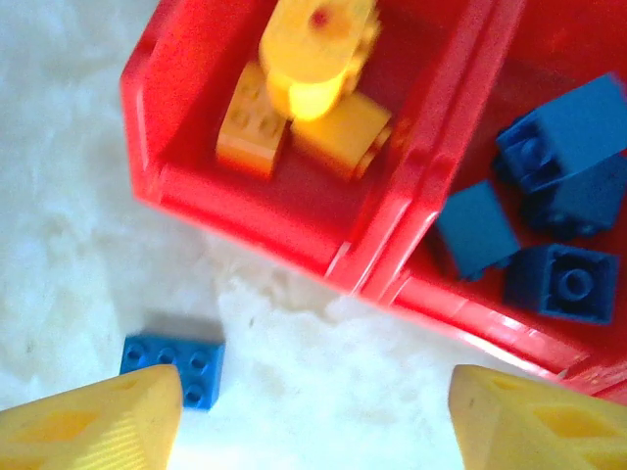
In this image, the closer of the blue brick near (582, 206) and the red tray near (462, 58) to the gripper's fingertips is the red tray.
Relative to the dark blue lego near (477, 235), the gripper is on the left.
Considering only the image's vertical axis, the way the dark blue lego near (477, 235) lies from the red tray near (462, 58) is down.
